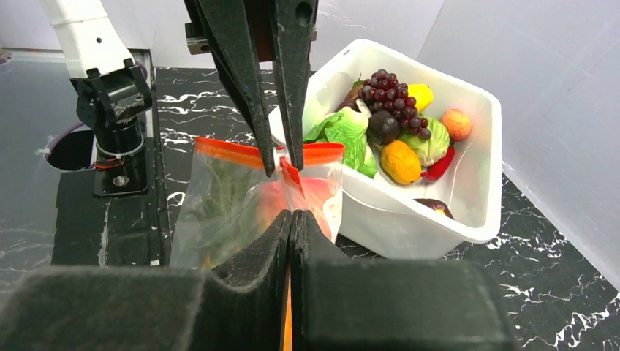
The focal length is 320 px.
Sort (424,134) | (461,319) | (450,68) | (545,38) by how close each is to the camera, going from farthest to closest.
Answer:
(450,68)
(545,38)
(424,134)
(461,319)

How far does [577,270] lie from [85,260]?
772 millimetres

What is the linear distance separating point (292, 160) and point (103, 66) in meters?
0.347

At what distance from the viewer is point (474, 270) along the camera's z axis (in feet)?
0.110

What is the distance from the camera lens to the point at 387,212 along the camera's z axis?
392 millimetres

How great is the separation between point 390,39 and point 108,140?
0.756m

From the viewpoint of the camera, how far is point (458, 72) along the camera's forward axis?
839mm

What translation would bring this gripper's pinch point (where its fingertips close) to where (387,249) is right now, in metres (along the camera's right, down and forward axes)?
(0.118, 0.084, 0.304)

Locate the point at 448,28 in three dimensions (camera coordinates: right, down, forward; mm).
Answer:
(376, -408, 856)

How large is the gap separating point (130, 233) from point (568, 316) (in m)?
0.658

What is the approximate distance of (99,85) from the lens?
381 mm

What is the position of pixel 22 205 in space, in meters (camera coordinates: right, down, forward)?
(-0.376, 0.034, 0.409)

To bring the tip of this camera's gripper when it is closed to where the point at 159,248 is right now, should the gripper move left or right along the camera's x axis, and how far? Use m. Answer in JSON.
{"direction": "left", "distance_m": 0.189}

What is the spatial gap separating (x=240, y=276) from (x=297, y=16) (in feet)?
0.391

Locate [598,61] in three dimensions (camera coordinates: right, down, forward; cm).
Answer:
(52.3, -21.4, 57.0)

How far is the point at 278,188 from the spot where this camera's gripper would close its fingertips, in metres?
0.032

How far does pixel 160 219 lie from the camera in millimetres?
443

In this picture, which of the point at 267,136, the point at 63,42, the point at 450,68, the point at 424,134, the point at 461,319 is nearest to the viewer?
the point at 461,319

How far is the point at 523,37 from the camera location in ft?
2.234

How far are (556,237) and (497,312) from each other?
74.4 cm

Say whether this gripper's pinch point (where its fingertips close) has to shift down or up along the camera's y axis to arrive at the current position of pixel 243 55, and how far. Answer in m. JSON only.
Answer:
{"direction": "up", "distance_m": 0.074}

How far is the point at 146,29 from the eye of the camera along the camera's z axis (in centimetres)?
67.7

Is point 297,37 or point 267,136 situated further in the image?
point 267,136

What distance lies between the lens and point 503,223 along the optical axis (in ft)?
1.965

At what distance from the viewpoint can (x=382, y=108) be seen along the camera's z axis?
599 millimetres

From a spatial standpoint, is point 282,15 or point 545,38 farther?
point 545,38

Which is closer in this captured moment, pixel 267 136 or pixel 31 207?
pixel 267 136
